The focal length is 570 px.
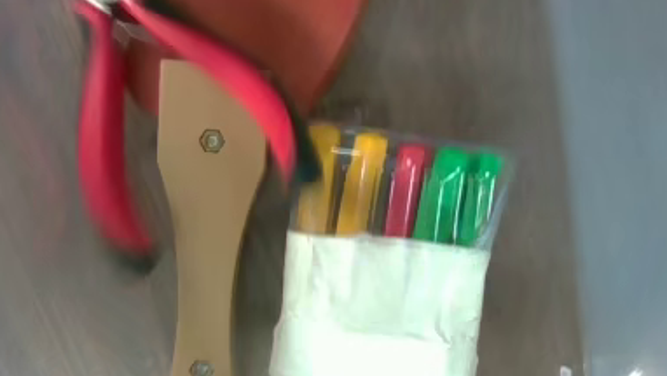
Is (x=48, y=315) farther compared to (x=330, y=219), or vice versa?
(x=48, y=315)

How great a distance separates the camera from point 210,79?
0.18 m

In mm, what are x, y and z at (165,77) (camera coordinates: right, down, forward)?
(-52, -34, 181)

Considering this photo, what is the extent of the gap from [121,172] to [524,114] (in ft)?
0.48

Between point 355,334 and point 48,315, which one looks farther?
point 48,315

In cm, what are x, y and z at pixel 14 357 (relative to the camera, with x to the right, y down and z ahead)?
(-11.4, 6.1, 20.6)

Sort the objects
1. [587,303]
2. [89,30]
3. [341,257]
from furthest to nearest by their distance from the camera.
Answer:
[587,303] > [89,30] > [341,257]

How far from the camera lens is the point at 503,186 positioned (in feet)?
0.67

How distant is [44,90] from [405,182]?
126 millimetres

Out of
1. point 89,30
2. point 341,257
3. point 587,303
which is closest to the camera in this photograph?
point 341,257

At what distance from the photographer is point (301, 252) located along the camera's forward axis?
17.5 centimetres

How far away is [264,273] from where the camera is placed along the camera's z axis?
209mm

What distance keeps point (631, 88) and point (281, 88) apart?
0.13 metres

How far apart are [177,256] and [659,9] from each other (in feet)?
0.65

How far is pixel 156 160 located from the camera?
0.662ft

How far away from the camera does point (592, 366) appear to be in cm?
22.2

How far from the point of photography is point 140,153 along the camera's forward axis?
201 mm

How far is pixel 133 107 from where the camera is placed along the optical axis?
0.20 metres

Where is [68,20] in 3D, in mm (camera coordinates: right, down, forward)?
(-88, -56, 197)

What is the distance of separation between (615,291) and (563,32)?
104 mm

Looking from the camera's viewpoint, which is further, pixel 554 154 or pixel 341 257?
pixel 554 154

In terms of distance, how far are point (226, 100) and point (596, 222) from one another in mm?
147

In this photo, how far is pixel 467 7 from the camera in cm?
20.8
